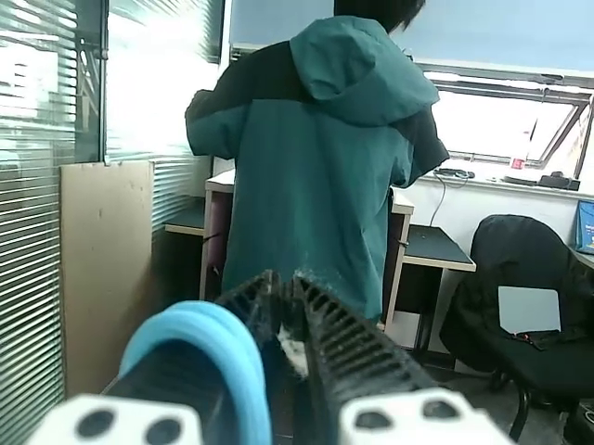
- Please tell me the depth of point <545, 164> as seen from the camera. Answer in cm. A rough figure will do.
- Around 203 centimetres
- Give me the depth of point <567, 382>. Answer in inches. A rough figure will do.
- Around 59 inches
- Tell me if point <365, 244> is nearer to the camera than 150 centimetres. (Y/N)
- Y
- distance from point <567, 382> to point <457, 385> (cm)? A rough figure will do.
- Around 60 centimetres
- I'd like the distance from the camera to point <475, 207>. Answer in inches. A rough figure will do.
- Around 79 inches
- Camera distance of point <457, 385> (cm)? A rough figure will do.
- Around 201 centimetres
